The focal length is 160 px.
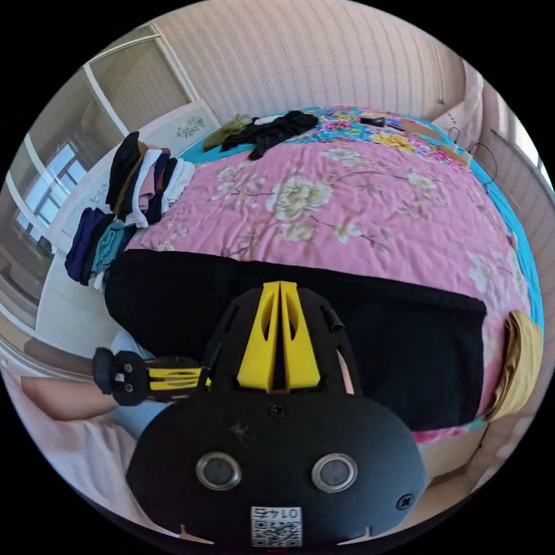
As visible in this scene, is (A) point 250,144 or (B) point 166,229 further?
(A) point 250,144

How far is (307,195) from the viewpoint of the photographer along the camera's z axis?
0.386m

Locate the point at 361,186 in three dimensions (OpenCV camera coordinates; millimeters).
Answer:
(226, -259, 351)

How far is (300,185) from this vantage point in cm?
41.5

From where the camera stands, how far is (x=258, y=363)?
6.5 cm

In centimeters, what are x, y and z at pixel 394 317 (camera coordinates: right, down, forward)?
(18.1, 5.1, 20.7)

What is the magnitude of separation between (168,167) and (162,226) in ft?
1.064

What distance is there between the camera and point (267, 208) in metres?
0.412

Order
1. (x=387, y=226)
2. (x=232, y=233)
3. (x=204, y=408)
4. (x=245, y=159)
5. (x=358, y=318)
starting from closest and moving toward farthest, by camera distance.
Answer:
(x=204, y=408) < (x=358, y=318) < (x=387, y=226) < (x=232, y=233) < (x=245, y=159)

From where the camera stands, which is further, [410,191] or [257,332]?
[410,191]

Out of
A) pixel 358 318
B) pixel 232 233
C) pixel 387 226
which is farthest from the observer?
pixel 232 233

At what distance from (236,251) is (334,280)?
226 mm

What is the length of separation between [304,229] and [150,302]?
0.412 metres

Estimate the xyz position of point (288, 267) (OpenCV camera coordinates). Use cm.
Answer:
(2.0, -2.8, 28.5)

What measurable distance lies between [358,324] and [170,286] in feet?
1.293

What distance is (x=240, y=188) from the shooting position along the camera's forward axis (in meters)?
0.497

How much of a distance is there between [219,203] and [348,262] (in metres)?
0.451

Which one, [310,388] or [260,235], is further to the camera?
[260,235]

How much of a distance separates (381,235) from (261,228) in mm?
269

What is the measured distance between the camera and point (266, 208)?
0.414 m

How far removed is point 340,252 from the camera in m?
0.281

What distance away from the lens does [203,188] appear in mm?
571

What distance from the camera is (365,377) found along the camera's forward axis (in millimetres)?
188
